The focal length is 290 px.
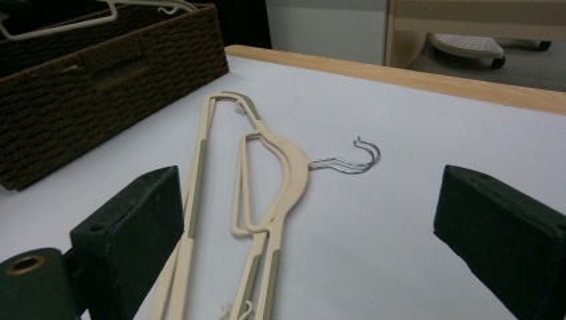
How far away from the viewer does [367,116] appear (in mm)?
375

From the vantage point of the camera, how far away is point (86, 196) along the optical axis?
335 millimetres

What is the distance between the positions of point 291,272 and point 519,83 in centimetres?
173.4

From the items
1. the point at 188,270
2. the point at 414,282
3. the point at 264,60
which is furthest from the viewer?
the point at 264,60

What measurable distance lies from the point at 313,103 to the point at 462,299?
0.297m

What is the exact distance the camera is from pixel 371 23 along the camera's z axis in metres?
1.399

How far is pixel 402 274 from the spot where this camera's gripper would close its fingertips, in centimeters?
15.3

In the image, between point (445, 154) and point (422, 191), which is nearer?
point (422, 191)

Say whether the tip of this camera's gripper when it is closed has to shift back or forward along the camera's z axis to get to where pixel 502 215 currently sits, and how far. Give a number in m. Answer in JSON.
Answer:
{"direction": "back", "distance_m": 0.041}

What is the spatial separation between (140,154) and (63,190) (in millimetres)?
97

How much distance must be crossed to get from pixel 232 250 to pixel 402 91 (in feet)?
1.042

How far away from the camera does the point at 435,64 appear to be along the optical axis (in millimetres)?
1691

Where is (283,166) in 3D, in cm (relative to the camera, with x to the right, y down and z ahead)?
(0.2, 0.6, 32.4)

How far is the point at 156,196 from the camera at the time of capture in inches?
3.09

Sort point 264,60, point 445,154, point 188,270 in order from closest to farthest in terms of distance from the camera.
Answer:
point 188,270 → point 445,154 → point 264,60

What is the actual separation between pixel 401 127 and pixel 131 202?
1.100ft

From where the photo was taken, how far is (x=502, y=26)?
113.3 centimetres

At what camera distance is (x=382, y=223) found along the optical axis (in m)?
0.252

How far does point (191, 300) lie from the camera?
0.224 metres

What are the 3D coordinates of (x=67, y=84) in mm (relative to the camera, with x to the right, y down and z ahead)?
(-268, -95, 358)

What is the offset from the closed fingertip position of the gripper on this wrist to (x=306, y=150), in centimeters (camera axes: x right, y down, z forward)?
(2.0, -2.1, 23.0)

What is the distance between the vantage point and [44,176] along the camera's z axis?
1.232ft

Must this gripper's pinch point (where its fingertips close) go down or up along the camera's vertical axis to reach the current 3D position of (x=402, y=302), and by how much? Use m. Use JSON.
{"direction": "down", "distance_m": 0.091}

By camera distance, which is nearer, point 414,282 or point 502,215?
point 502,215

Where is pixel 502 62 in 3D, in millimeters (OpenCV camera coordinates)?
(1195, -536, 1554)

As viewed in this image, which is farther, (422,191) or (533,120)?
(533,120)

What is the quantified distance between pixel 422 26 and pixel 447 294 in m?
1.420
